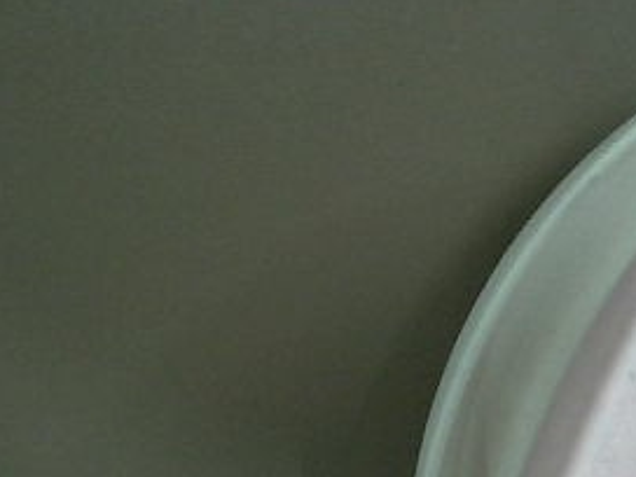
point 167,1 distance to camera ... 0.213 m
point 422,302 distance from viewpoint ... 0.247 m
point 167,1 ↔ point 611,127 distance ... 0.107 m
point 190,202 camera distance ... 0.224 m
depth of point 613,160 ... 0.246 m
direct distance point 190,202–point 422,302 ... 0.059 m
